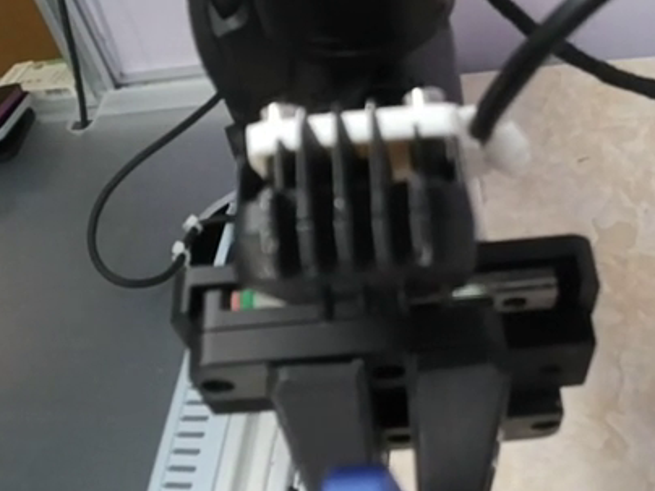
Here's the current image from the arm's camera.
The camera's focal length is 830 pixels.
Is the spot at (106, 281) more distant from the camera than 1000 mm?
Nope.

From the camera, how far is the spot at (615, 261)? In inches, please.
It's roughly 19 in from the lens.

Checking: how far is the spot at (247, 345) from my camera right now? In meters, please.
0.18 m, roughly.

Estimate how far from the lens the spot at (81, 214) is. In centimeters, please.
Looks like 64 cm.

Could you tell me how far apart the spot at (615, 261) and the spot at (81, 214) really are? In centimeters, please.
About 40 cm.

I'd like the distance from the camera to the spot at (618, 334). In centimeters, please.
It's roughly 45 cm from the lens.

